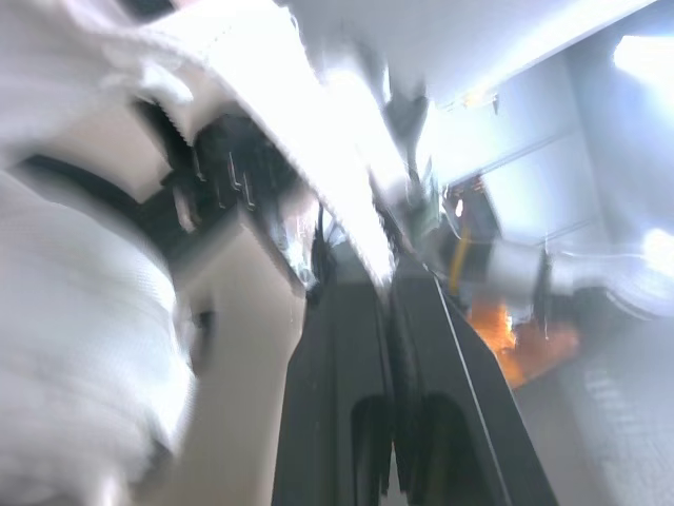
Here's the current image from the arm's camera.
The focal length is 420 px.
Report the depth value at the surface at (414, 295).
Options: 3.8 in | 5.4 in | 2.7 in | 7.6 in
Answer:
2.7 in
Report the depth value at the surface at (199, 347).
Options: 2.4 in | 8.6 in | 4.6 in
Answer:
8.6 in
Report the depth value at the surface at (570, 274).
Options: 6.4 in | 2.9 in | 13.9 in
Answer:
13.9 in
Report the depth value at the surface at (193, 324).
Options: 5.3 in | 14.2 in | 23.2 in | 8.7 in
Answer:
8.7 in
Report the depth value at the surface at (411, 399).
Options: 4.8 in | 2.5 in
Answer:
2.5 in
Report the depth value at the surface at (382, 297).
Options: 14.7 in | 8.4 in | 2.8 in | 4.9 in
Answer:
2.8 in
